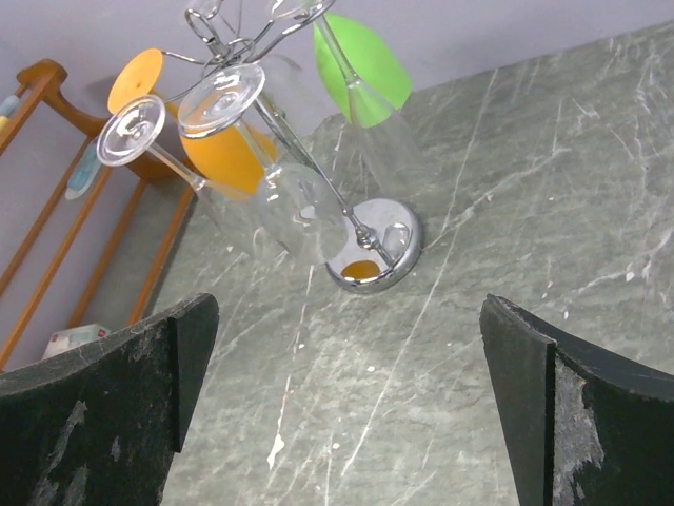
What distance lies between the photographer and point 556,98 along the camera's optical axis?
615 millimetres

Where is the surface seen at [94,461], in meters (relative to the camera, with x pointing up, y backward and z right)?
(-0.039, -0.087, -0.045)

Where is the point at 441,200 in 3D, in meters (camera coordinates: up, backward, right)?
(0.072, -0.622, 0.145)

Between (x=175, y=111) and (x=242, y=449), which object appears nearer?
(x=175, y=111)

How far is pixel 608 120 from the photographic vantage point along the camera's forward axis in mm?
556

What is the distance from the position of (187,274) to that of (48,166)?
0.352 m

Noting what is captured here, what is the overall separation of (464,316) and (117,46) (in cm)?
74.7

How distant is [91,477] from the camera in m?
0.086

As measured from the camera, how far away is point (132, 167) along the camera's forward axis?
1.005 meters

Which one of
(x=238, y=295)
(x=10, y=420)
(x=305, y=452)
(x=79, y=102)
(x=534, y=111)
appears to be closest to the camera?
(x=10, y=420)

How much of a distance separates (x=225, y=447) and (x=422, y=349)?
0.283 meters

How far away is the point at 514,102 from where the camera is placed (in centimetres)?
64.8

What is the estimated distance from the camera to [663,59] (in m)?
0.561

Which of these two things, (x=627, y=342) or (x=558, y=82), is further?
(x=558, y=82)

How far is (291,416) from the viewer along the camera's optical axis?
565 mm

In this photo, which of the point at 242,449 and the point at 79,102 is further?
the point at 79,102

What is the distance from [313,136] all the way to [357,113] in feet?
1.245

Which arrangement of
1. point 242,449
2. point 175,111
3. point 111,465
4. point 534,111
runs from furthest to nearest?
point 534,111
point 242,449
point 175,111
point 111,465

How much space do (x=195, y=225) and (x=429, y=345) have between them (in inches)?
21.12

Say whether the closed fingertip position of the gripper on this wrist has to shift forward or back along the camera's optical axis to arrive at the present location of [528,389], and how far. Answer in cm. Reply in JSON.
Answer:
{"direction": "back", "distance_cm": 4.4}

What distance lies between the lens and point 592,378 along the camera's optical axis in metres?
0.076

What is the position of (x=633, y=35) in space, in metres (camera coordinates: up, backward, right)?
(0.303, -0.604, 0.413)

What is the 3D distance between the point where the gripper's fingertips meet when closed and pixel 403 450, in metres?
0.384

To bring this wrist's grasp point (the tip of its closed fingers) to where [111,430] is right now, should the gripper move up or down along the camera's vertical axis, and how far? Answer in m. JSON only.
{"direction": "down", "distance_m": 0.017}

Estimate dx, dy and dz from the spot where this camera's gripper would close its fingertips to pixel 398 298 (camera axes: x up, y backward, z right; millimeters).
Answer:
(-40, -425, 75)

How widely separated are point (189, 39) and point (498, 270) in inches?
24.68

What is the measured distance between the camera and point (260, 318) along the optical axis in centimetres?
67.3
